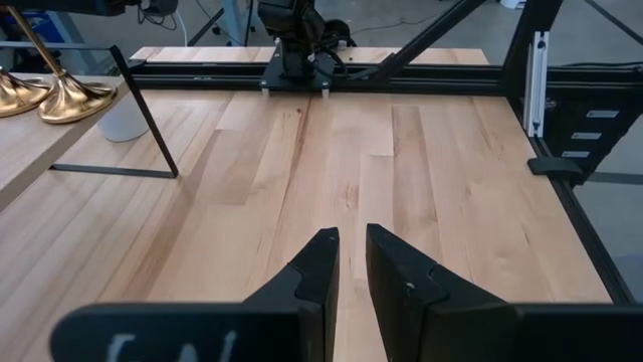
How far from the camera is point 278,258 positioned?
349 mm

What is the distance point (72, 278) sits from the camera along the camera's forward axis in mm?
341

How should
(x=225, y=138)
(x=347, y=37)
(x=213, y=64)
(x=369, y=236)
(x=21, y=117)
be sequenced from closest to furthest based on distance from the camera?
(x=369, y=236) → (x=21, y=117) → (x=225, y=138) → (x=213, y=64) → (x=347, y=37)

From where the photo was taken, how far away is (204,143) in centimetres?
49.3

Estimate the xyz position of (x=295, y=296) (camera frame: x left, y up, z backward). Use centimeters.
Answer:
(0.5, -2.1, -6.1)

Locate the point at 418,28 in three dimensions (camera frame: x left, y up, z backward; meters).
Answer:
(-0.857, 1.413, -2.938)

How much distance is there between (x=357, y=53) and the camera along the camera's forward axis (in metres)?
0.674

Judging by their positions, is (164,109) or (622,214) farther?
(622,214)

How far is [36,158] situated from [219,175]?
8.21 inches

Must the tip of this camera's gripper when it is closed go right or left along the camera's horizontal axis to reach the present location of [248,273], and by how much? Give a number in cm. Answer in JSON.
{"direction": "left", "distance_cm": 8.9}

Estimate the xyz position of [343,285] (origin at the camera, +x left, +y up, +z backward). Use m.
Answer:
(-0.019, -0.100, -0.324)

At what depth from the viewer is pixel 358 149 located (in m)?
0.467

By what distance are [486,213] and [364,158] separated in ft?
0.556

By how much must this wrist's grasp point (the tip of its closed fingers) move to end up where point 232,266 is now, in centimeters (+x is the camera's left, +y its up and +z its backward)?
(10.7, -6.9, -23.5)

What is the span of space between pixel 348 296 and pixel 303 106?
1.117ft

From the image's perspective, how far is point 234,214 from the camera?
15.46 inches

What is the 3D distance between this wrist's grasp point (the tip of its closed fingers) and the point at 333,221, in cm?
27.2

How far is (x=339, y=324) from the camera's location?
29.8 centimetres

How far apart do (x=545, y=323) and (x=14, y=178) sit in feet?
1.054

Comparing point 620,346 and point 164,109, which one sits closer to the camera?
point 620,346

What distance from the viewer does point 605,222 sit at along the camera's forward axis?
1.345 meters

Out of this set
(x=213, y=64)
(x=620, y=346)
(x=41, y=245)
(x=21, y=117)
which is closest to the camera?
(x=620, y=346)

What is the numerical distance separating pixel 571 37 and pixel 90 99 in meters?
3.420

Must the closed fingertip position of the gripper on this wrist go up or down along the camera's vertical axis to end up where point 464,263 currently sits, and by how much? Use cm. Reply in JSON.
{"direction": "down", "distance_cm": 6.3}

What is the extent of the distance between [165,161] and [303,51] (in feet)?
0.930

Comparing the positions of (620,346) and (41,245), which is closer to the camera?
(620,346)

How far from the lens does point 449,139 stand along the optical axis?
1.559 feet
